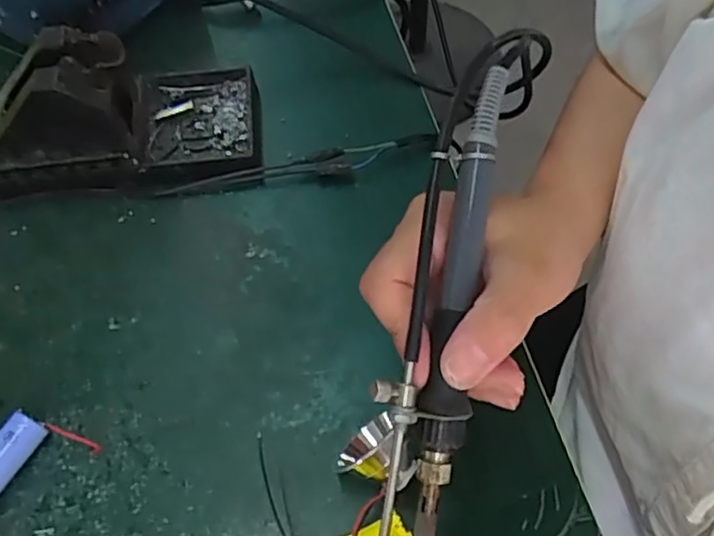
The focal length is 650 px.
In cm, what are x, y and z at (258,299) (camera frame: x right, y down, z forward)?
(-5.3, 1.7, 35.8)

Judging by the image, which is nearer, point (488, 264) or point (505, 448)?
point (488, 264)

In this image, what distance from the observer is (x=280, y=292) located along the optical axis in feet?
1.177

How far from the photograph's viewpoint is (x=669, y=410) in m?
0.254

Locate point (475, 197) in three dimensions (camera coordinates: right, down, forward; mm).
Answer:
(46, -27, 252)

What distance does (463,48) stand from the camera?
4.190ft

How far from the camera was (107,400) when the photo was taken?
1.078ft

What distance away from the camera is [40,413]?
32.5 centimetres

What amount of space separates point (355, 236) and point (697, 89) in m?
0.192

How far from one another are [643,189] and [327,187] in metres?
0.183

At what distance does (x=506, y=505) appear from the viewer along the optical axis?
299 mm

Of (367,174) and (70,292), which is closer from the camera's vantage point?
(70,292)

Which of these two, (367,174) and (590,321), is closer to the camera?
(590,321)

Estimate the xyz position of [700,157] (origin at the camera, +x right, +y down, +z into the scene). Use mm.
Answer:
(130, -42, 242)

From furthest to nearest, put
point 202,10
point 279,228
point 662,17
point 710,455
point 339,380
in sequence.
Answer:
point 202,10 > point 279,228 > point 339,380 > point 662,17 > point 710,455

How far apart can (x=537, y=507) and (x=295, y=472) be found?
115mm

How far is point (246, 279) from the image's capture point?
36.4 cm

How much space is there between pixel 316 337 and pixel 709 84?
21.4 centimetres

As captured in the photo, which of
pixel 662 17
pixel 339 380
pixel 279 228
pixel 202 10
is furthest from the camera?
pixel 202 10

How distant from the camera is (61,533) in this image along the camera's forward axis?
11.78 inches

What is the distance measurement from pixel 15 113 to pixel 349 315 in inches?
7.78

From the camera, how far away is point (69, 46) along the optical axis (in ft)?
1.099

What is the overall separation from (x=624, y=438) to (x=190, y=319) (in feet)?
0.744
